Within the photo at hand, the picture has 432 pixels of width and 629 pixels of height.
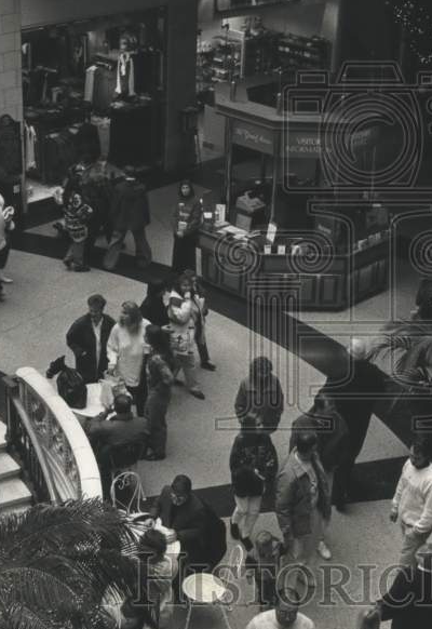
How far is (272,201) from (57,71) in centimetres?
601

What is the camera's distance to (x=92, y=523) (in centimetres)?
705

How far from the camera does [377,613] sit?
7.47 m

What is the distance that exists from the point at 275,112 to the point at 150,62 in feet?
15.8

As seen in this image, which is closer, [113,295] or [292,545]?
[292,545]

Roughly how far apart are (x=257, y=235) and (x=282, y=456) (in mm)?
4871

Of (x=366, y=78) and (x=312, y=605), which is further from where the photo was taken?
(x=366, y=78)

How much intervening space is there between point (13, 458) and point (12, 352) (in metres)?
2.71

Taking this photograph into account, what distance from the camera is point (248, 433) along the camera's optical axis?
34.1 ft

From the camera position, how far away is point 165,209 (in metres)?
19.8

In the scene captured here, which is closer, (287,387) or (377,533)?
(377,533)

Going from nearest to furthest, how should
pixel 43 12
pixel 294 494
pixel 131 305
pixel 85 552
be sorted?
pixel 85 552, pixel 294 494, pixel 131 305, pixel 43 12

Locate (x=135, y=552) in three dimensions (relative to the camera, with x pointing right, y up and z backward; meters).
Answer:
(-0.53, -1.56, -8.04)

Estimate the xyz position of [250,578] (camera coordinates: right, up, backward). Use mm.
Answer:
(280, -2173, -10141)

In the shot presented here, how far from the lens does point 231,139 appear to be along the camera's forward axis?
18031mm

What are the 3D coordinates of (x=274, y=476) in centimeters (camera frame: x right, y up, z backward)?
(51, -139, -1059)

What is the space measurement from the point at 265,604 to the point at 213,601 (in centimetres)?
50

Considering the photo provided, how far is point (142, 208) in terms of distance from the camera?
16.6 m

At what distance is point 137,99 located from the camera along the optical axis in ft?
70.1

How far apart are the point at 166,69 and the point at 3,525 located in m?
15.5

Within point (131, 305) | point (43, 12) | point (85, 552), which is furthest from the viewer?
point (43, 12)

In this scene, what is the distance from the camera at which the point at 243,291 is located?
16.4 metres

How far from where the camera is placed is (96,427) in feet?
35.2
